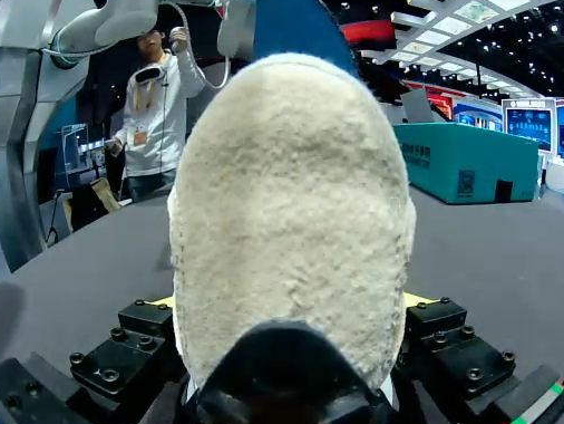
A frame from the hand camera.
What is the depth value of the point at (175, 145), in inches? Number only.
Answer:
48.4
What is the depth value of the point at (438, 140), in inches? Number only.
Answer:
13.6
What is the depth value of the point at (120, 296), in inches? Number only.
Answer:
6.1
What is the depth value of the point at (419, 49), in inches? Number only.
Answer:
167.1
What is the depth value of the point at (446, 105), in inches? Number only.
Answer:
175.2
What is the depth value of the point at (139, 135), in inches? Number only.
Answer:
43.5
